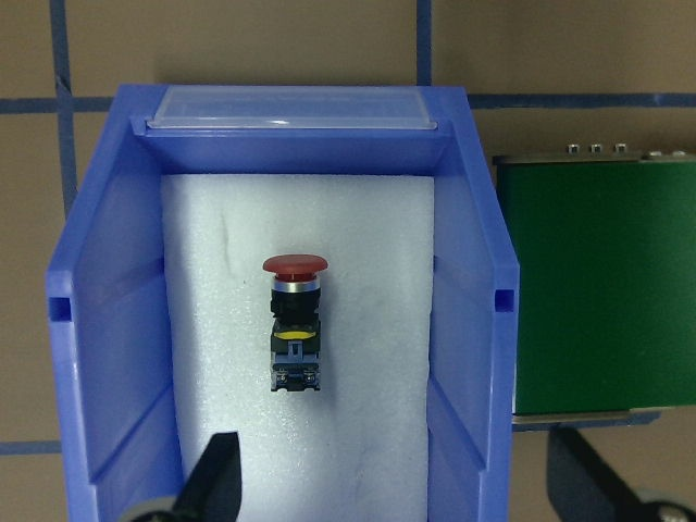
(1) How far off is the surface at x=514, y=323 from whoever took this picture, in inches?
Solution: Approximately 8.6 in
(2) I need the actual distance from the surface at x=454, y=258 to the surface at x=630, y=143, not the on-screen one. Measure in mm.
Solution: Approximately 183 mm
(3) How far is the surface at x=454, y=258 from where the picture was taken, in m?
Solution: Approximately 0.277 m
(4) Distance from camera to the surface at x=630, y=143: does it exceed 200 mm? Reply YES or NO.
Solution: YES
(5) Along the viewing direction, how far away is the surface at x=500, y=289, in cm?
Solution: Approximately 21.8 cm
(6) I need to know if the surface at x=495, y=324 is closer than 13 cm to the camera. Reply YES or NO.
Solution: NO
